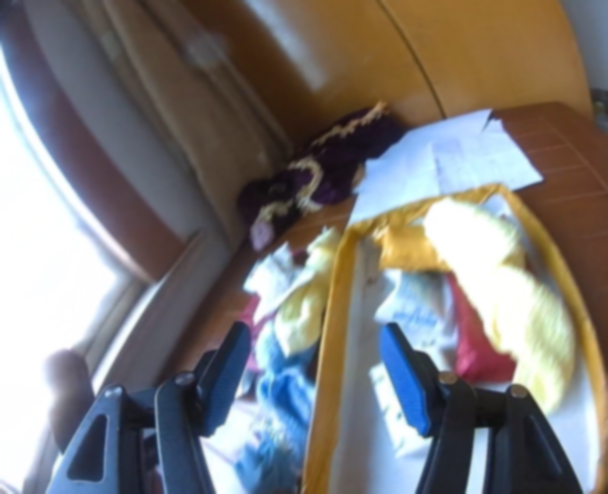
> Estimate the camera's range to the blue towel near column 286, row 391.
20.8 centimetres
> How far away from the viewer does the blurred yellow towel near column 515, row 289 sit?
11.3 centimetres
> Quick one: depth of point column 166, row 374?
37.9 centimetres
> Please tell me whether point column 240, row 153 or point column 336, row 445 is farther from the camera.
point column 240, row 153
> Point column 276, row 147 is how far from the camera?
66.4 centimetres
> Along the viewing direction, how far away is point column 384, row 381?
15.8 centimetres
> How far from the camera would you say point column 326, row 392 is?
16.4 centimetres
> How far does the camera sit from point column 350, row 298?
23.5 centimetres
